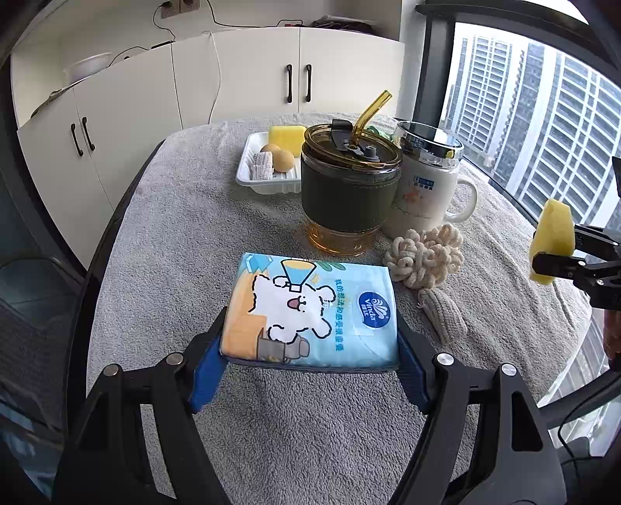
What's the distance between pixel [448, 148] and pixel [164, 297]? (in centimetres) Roughly 30.1 cm
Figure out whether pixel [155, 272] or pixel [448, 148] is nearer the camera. Pixel [448, 148]
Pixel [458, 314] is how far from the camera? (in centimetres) Roughly 17.1 cm
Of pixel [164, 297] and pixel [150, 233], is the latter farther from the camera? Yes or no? Yes
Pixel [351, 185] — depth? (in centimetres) Roughly 17.2 cm
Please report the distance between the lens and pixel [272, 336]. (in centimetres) Roughly 8.9 cm
